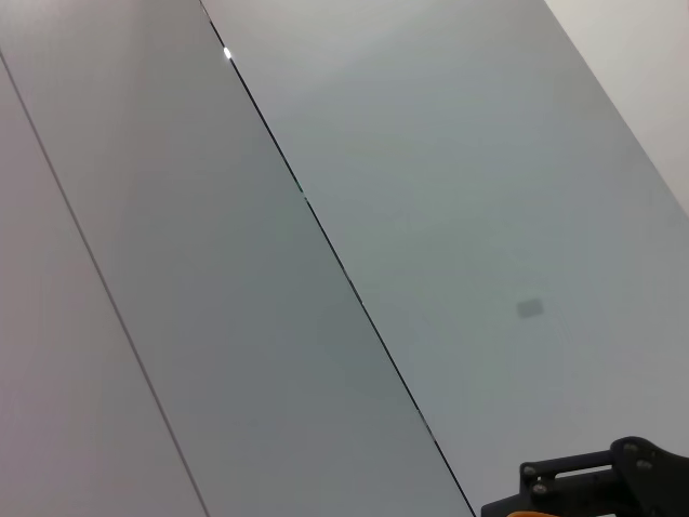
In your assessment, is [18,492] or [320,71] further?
[320,71]

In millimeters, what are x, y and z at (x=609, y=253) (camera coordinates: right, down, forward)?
(308, -6, 777)

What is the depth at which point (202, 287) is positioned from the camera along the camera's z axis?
24.15 inches

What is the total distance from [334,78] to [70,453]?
0.517 m

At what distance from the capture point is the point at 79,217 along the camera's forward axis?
54.9 cm

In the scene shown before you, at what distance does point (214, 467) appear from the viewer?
0.553 metres

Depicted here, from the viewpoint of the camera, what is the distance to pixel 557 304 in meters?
0.780

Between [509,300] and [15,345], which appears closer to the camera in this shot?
[15,345]

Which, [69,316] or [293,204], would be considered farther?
[293,204]

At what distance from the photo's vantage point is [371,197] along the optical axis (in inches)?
31.73

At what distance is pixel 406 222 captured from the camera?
0.808 meters

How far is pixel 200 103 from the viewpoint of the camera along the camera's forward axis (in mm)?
684

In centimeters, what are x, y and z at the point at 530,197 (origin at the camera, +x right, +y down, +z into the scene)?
(22.1, -7.3, 79.0)

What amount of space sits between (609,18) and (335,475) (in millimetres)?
1134

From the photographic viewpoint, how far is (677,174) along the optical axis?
52.27 inches

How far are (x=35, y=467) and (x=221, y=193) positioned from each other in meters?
0.312

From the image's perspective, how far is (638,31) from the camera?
1.340 m

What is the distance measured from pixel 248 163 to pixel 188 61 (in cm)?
12.2

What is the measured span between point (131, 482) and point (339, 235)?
1.271 ft

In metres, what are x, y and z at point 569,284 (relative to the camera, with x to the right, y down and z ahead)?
(0.263, 0.031, 0.779)

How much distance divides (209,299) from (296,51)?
1.135ft
